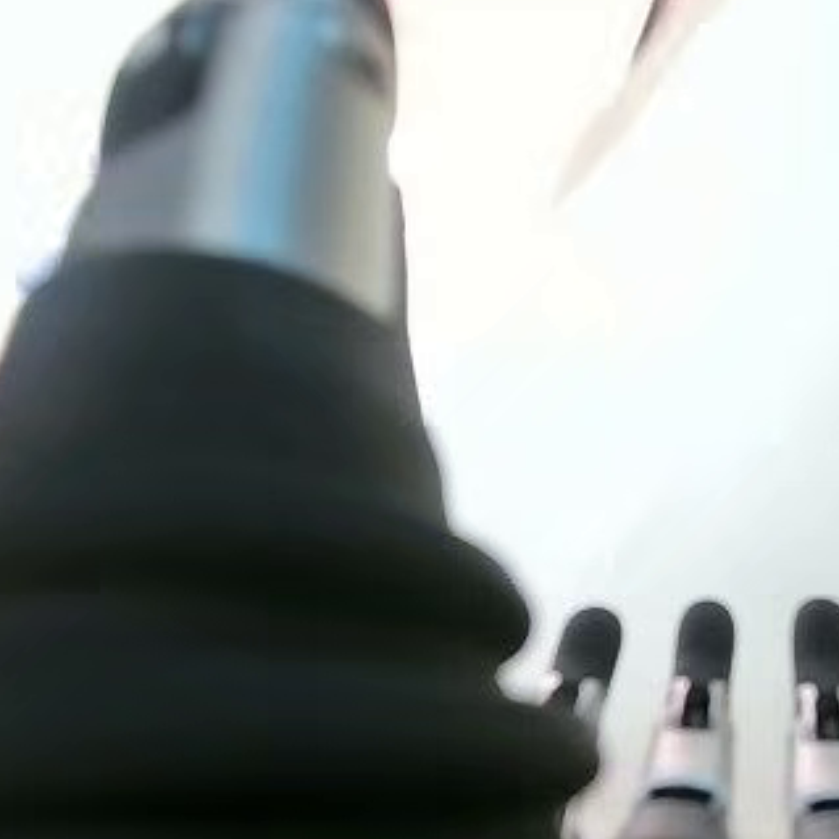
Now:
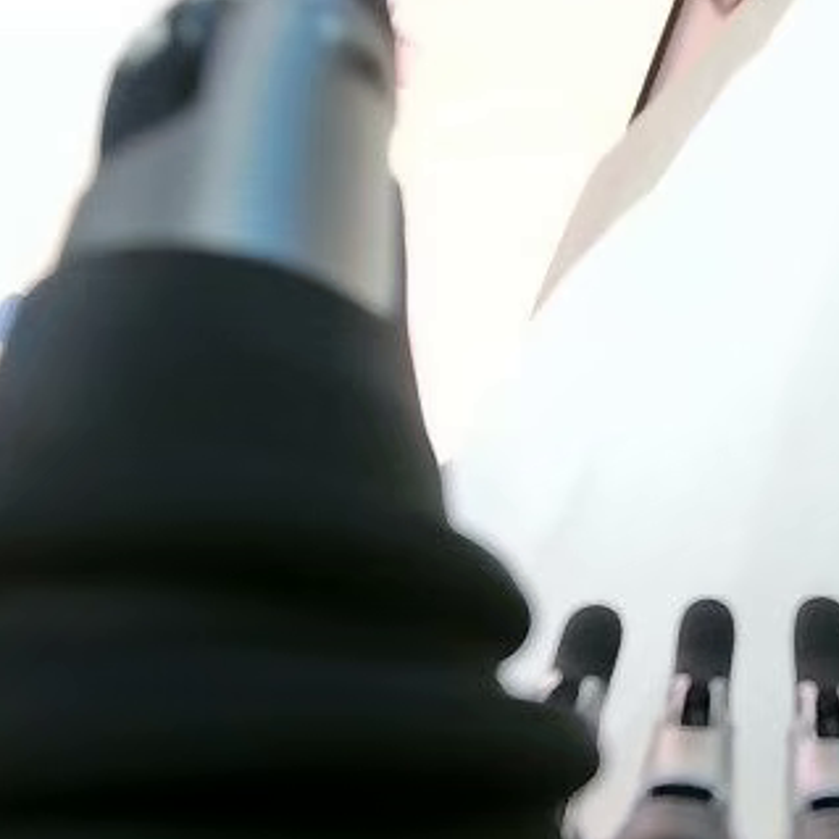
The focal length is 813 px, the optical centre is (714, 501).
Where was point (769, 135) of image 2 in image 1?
[702, 100]
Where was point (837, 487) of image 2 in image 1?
[733, 413]
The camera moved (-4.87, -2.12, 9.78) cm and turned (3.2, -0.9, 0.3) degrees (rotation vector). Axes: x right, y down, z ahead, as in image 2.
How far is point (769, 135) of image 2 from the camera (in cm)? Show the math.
Same point in image 1: (702, 100)
Lens distortion: small
With the camera's turn undone = (702, 100) rotated by (-3.2, 0.9, -0.3) degrees = (713, 155)
Shift in x = 713 - 769 = -56 px
Pixels from centre = 713 - 714 = -1 px
Depth = (focal length * move right - pixels from centre * move ahead) / shift = (813 * (-4.87) - (-1) * 9.78) / (-56) = (-3959.31 - (-9.78)) / (-56) = -3949.53 / (-56) = 70.5 cm
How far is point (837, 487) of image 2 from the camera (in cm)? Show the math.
Same point in image 1: (733, 413)
Lens distortion: small
With the camera's turn undone = (733, 413) rotated by (-3.2, 0.9, -0.3) degrees = (745, 459)
Shift in x = 745 - 837 = -92 px
Pixels from centre = 745 - 714 = 31 px
Depth = (focal length * move right - pixels from centre * move ahead) / shift = (813 * (-4.87) - 31 * 9.78) / (-92) = (-3959.31 - 303.18) / (-92) = -4262.49 / (-92) = 46.3 cm
